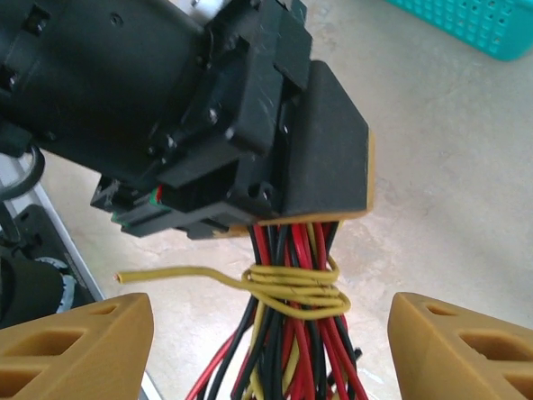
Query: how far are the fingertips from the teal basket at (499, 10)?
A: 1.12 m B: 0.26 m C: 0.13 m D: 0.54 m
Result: B: 0.26 m
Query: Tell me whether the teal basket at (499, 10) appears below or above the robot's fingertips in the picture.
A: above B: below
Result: A: above
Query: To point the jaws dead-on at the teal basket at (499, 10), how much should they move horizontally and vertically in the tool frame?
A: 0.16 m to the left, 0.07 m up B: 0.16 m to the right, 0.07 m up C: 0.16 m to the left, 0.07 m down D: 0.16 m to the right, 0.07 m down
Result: B: 0.16 m to the right, 0.07 m up
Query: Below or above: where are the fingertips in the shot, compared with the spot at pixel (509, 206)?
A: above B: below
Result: B: below
